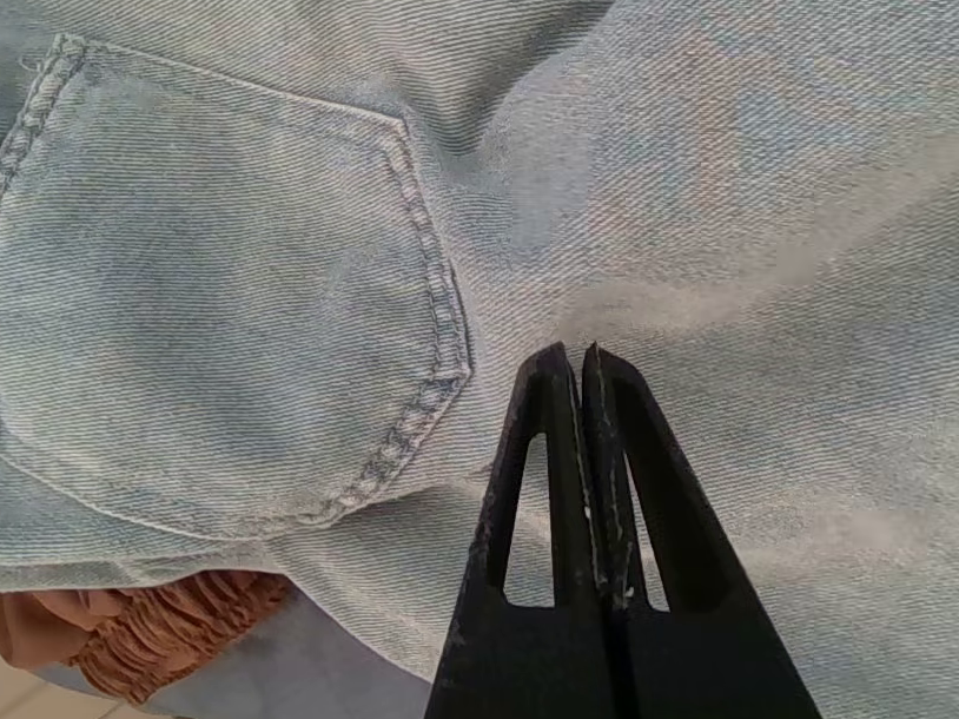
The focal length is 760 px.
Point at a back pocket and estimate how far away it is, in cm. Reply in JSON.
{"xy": [206, 325], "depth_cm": 19.3}
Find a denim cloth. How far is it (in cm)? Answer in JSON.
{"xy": [247, 182], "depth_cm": 19.6}
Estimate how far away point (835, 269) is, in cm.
15.6
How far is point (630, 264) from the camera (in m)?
0.153
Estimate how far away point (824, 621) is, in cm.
19.6
